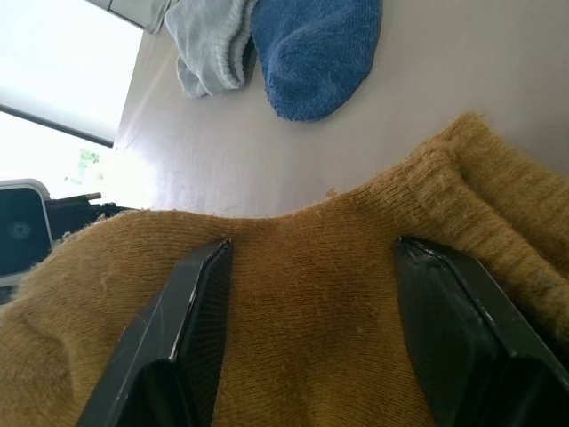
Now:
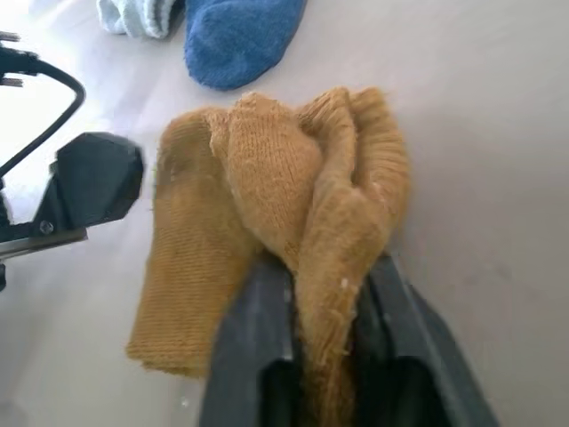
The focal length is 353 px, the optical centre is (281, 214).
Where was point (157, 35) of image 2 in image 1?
[236, 86]
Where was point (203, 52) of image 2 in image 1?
[286, 89]
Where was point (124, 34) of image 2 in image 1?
[206, 94]
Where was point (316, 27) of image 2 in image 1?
[402, 19]
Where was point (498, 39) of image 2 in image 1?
out of view
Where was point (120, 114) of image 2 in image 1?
[220, 171]
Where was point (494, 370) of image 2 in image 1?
out of view
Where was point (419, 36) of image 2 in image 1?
out of view
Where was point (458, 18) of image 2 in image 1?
out of view
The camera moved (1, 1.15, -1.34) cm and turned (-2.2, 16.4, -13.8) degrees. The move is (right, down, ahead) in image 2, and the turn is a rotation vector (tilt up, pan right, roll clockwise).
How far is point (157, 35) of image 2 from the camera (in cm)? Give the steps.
Match in image 1: (236, 86)
Lens distortion: small
Without the rotation = (236, 86) rotated by (2.2, -16.4, 13.8) degrees = (164, 41)
Parallax in x = 164 − 157 = 7 px, too small to triangulate
Estimated depth ≈ 23.4 cm
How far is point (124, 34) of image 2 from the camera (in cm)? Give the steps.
Match in image 1: (206, 94)
Lens distortion: small
Without the rotation = (206, 94) rotated by (2.2, -16.4, 13.8) degrees = (127, 37)
Parallax in x = 127 − 124 = 3 px, too small to triangulate
Estimated depth ≈ 29.3 cm
